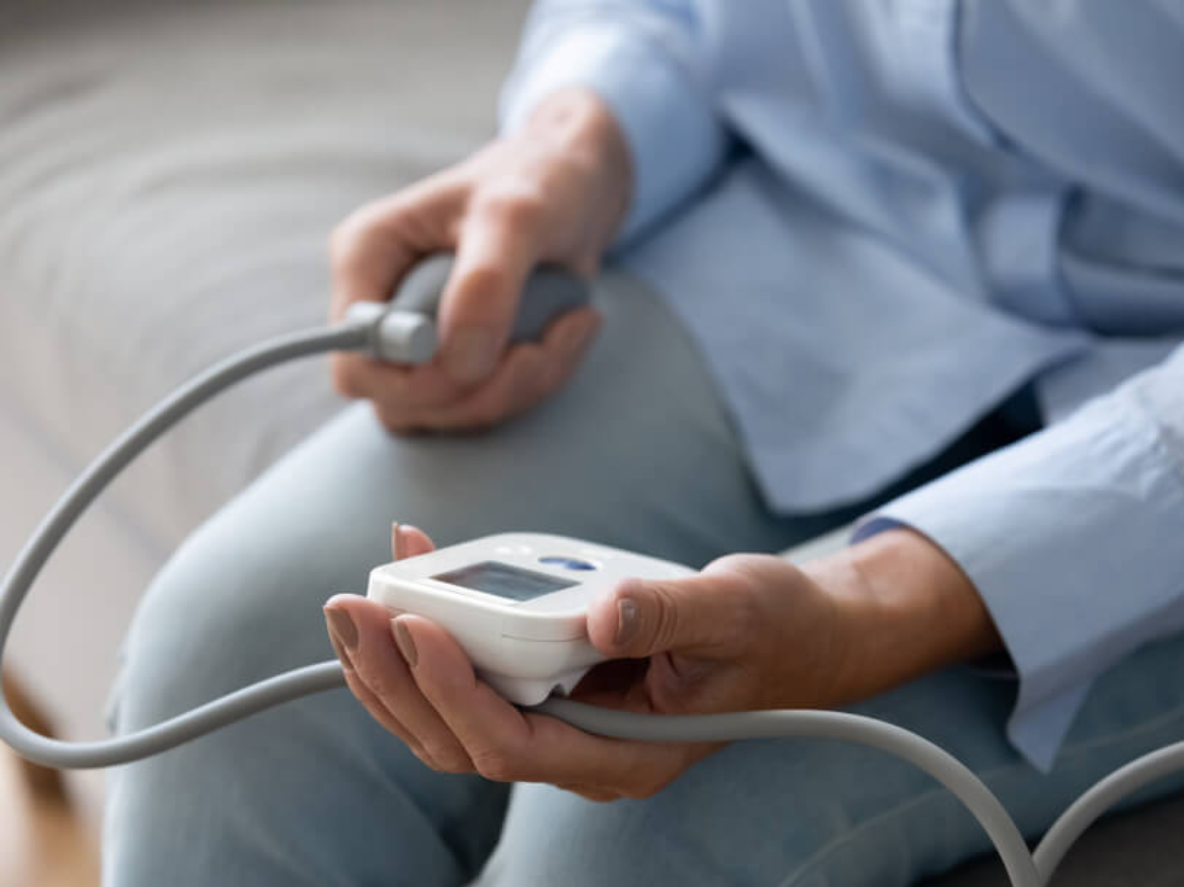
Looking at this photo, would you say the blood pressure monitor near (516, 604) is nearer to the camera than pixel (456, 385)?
Yes.

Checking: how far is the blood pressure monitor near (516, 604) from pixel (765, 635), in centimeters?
Around 8.6 cm.

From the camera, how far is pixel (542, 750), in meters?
Around 0.630 m.

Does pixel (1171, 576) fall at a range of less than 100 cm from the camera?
Yes.

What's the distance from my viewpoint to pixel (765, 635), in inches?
Around 26.0 in.

